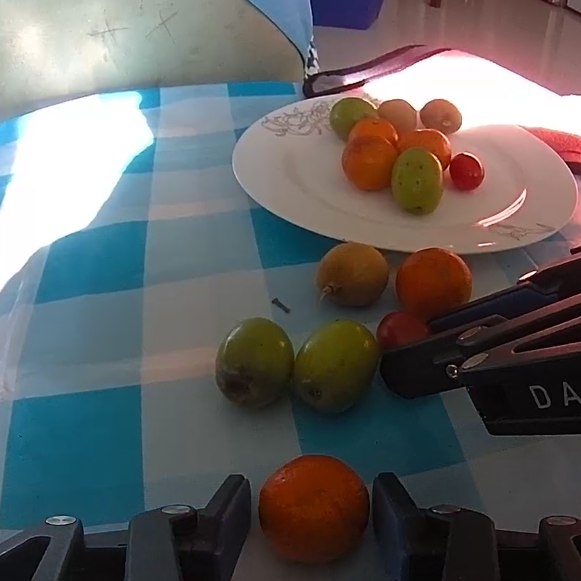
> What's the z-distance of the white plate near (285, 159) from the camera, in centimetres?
30.0 centimetres
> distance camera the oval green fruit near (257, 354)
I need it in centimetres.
18.1 centimetres
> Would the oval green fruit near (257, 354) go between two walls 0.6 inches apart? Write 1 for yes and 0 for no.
0
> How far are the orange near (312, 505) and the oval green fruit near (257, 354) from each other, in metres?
0.060 metres
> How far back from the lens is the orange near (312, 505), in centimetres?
14.2 centimetres
